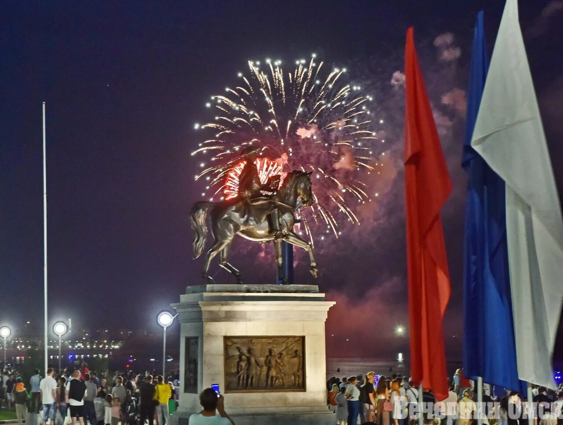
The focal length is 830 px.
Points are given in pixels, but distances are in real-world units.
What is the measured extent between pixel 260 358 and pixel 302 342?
1.20 meters

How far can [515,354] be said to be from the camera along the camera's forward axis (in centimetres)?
1092

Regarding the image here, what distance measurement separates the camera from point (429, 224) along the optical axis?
1131 centimetres

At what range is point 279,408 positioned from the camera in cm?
2011

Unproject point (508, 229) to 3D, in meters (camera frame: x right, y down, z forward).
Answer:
(2.96, 0.22, 10.79)

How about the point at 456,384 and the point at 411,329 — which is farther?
the point at 456,384

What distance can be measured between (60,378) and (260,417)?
6160 mm

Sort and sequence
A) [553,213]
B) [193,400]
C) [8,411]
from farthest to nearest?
[8,411]
[193,400]
[553,213]

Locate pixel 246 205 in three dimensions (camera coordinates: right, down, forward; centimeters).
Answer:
(-91, -19, 2145)

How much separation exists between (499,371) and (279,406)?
33.3ft

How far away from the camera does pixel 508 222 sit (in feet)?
35.5

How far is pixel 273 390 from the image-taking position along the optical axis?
66.4ft

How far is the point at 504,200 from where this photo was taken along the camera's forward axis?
11477 millimetres

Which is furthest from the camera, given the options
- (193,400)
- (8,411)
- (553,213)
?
(8,411)

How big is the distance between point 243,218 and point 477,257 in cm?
1066

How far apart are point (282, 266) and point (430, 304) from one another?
11358 millimetres

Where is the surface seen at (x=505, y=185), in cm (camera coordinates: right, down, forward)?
(307, -37, 1133)

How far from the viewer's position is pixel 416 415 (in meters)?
21.4

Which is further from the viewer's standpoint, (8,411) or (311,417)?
(8,411)

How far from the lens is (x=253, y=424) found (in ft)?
64.6

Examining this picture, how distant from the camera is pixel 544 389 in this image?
25984 mm

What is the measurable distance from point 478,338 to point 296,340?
32.0 ft

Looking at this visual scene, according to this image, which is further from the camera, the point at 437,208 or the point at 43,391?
the point at 43,391
